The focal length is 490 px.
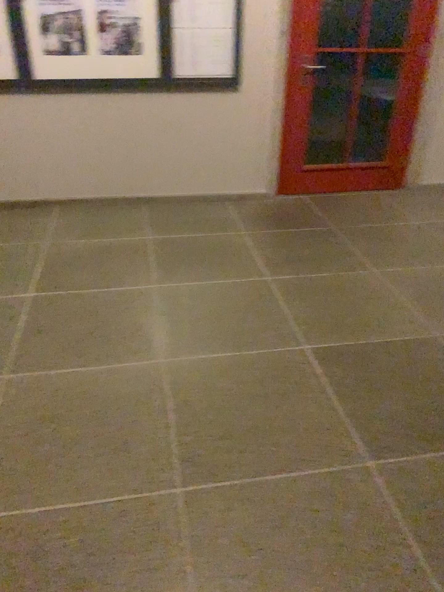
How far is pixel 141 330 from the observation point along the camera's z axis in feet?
7.92

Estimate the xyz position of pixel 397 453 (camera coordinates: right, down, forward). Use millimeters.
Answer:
(636, 589, 1769)

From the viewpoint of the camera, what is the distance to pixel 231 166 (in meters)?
3.96

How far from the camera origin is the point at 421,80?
3969 millimetres

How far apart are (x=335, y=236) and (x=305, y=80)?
127 cm

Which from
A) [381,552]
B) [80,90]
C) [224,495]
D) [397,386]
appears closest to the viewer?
[381,552]

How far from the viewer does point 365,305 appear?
2658mm

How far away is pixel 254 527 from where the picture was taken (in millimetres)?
1510

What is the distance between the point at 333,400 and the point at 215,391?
1.59 ft

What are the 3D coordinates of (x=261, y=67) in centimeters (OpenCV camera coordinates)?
(30, -164, 362)

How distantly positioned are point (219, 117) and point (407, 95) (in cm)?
156

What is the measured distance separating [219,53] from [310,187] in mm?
1306

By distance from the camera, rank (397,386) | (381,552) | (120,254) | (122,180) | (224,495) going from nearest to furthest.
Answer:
(381,552), (224,495), (397,386), (120,254), (122,180)

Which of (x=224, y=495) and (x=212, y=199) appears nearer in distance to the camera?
(x=224, y=495)

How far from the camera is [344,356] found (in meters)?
2.27

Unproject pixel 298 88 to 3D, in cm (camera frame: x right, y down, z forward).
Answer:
(59, -155, 378)

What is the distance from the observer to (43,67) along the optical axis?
3.37 m

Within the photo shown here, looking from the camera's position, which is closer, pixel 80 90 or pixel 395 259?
pixel 395 259

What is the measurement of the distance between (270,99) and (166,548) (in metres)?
3.23

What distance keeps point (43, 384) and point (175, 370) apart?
1.81ft

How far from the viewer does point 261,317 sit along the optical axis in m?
2.55

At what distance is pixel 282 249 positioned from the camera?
3.26 meters

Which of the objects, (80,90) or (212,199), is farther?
(212,199)
